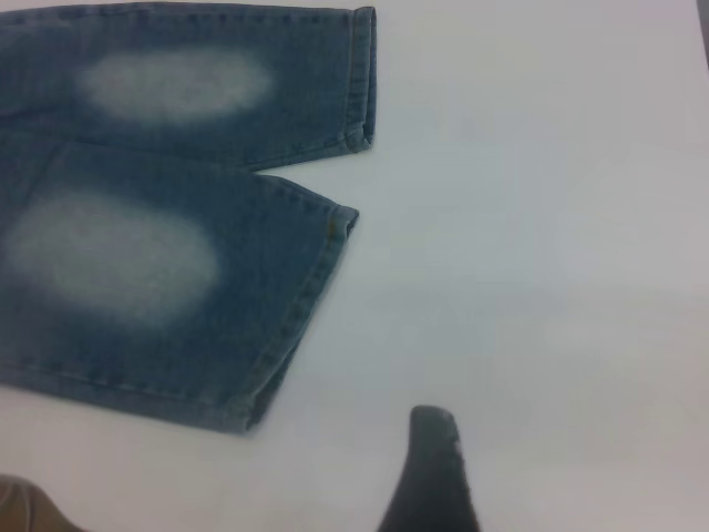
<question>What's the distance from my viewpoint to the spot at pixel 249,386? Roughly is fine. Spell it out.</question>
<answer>forty-four centimetres</answer>
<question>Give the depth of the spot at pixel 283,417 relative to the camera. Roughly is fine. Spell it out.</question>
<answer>forty-three centimetres</answer>
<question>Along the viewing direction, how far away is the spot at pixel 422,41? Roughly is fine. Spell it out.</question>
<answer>sixty-one centimetres</answer>
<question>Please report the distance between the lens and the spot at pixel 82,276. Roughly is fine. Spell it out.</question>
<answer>fifty centimetres</answer>
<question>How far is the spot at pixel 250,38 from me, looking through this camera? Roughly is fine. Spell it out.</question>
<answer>sixty-one centimetres</answer>
